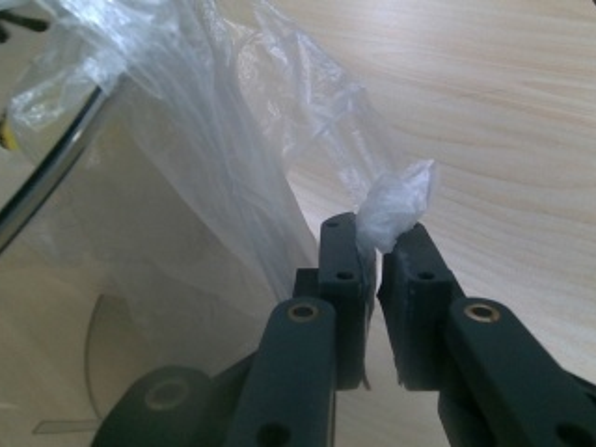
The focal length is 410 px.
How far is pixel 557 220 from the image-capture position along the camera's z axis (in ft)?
0.604

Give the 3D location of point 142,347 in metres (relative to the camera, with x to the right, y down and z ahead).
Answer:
(-0.083, 0.067, 0.225)

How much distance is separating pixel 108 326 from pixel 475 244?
205 mm

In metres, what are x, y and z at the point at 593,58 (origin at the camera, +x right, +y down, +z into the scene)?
(0.172, -0.096, 0.220)

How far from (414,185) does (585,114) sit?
0.502 feet

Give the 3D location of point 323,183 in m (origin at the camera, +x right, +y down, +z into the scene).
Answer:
(0.016, -0.024, 0.240)

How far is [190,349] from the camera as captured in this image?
0.702 feet

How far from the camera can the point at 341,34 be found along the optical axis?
295mm

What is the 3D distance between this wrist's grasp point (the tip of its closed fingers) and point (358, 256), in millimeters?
18

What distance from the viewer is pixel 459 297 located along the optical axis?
0.080 meters

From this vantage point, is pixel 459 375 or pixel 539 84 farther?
pixel 539 84

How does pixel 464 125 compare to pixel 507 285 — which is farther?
pixel 464 125

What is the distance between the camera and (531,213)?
19.0cm

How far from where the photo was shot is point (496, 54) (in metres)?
0.244

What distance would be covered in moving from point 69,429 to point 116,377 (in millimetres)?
32

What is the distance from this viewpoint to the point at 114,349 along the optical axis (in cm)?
23.1

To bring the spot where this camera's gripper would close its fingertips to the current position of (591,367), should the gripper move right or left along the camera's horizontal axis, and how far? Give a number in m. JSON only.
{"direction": "right", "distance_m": 0.099}

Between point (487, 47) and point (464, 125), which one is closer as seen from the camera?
point (464, 125)

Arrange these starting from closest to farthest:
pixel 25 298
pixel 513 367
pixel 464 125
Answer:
pixel 513 367 < pixel 464 125 < pixel 25 298

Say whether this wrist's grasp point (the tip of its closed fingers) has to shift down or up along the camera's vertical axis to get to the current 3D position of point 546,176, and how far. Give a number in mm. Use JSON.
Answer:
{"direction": "up", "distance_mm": 31}

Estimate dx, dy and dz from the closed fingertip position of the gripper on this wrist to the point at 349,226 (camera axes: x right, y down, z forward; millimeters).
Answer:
(-4, -6, 6)

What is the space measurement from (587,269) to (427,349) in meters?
0.136

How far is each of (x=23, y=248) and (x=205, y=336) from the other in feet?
0.529

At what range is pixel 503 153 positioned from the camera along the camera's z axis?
21.1cm

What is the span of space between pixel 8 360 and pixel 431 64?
12.38 inches

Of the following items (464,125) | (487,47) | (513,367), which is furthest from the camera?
(487,47)

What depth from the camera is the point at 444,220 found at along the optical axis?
0.668 ft
